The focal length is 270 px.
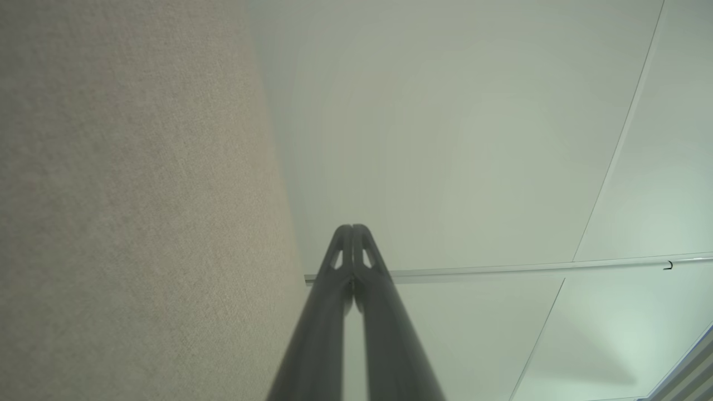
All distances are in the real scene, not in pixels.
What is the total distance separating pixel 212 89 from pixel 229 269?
0.554 feet

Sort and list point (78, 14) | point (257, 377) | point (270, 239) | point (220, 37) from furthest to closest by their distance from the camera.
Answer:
point (270, 239)
point (257, 377)
point (220, 37)
point (78, 14)

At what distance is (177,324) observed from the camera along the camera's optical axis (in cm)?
19.3

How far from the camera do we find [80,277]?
131 millimetres

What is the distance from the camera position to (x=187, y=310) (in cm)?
20.4

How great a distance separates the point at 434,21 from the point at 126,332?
0.60 metres

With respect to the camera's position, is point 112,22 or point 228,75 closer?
point 112,22

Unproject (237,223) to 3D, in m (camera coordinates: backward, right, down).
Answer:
(-0.283, -0.120, 0.030)

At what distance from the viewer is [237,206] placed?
285 mm

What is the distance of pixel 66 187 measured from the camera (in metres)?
0.12

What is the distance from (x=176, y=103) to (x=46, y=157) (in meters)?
0.10

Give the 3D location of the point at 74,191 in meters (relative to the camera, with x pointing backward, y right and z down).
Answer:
(-0.129, -0.136, -0.001)

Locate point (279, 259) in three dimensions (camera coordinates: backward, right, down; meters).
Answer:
(-0.405, -0.109, 0.097)

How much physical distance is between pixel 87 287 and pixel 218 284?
0.376ft

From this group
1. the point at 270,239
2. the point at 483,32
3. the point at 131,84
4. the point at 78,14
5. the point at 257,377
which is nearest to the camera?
the point at 78,14

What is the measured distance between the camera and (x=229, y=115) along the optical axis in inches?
10.97

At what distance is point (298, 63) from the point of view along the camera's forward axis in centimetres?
55.8

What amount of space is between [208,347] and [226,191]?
0.14 m

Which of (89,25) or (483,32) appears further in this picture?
(483,32)

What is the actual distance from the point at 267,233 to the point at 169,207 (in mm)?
178

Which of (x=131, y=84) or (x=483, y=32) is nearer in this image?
(x=131, y=84)

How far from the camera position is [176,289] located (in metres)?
0.19

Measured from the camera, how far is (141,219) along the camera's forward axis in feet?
0.55
